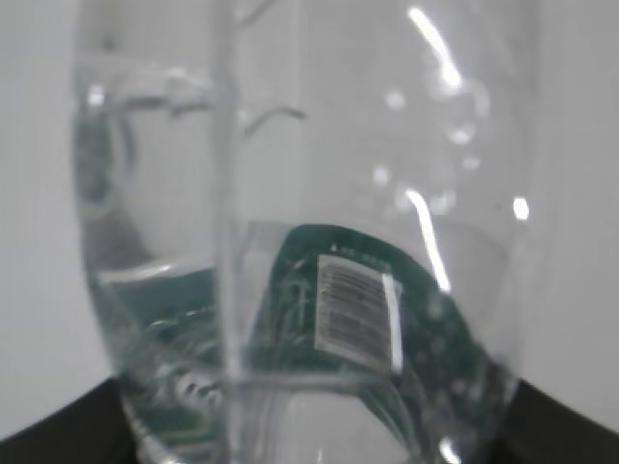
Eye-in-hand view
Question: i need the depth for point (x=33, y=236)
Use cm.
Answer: That's 30.2 centimeters.

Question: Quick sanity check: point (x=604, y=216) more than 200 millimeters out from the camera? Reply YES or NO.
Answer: YES.

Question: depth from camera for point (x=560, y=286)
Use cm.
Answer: About 29.2 centimeters from the camera.

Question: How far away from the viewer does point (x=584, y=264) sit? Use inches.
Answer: Depth: 11.3 inches.

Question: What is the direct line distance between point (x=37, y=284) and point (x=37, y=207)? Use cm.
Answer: Roughly 5.0 centimeters in a straight line.

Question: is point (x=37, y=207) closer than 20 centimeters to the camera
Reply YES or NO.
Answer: NO.

